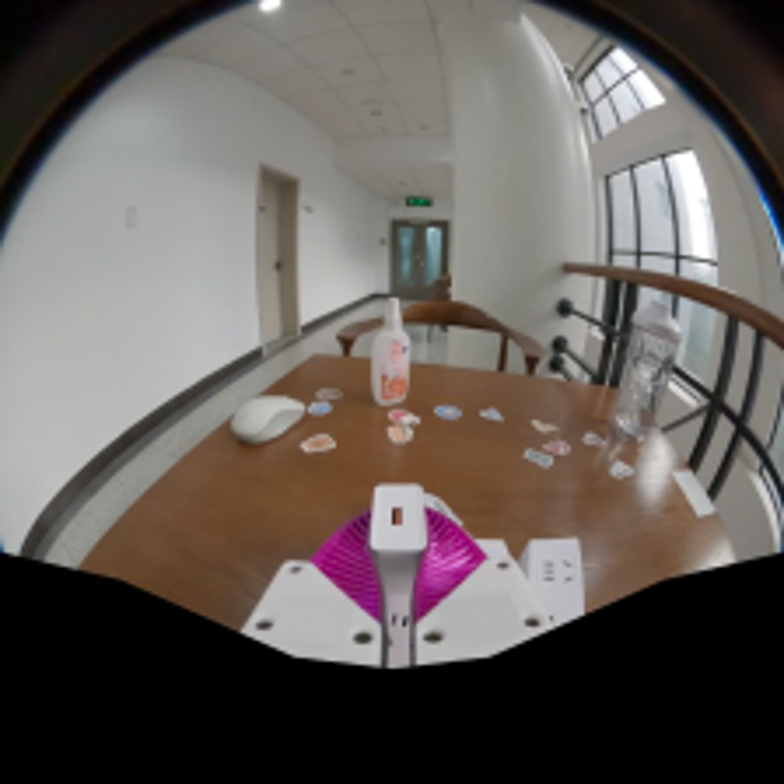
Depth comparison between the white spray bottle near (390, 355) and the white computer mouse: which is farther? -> the white spray bottle
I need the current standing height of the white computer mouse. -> 3.9 cm
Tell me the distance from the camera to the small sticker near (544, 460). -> 32.4 cm
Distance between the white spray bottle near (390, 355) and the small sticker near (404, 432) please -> 10.5 cm
